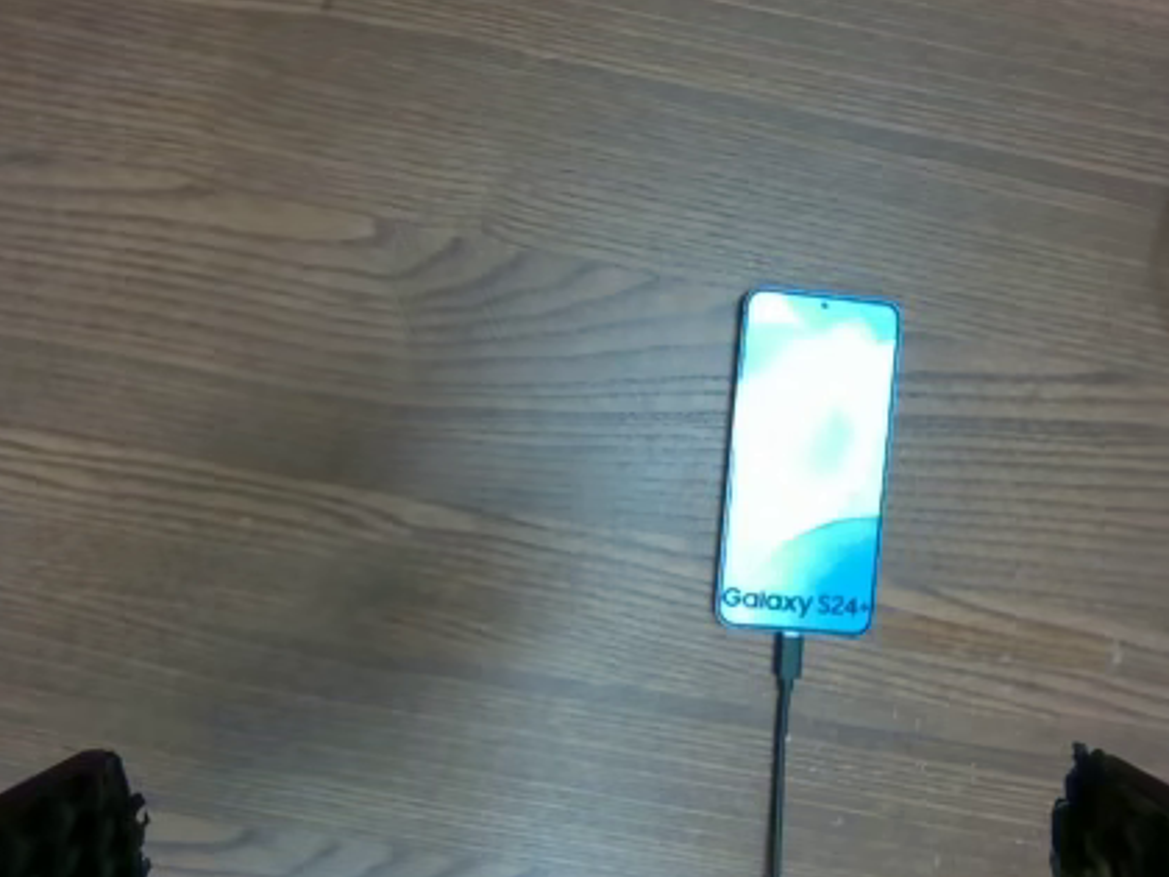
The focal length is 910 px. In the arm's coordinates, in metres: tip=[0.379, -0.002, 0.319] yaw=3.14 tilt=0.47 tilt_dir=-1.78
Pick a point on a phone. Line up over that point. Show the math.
Phone: at (814, 388)
Spot straight below the gripper: (497, 557)
Error right in the picture ≈ 0.146 m
Error up in the picture ≈ 0.079 m
Picture right, in the arm's axes = (cos(yaw), sin(yaw)) = (cos(3.14), sin(3.14)) = (-1.000, 0.002)
Picture up, in the arm's axes = (-sin(yaw), cos(yaw)) = (-0.002, -1.000)
Move = error right × picture right + error up × picture up = 0.146 × (-1.000, 0.002) + 0.079 × (-0.002, -1.000) = (-0.146, -0.079) m
Target = tip + move = (0.379, -0.002) + (-0.146, -0.079) = (0.233, -0.081) m
Length of the move = √((-0.146)² + (-0.079)²) = 0.166 m
Lined up already (within 0.02 m)? 0.166 ≥ 0.02, so no
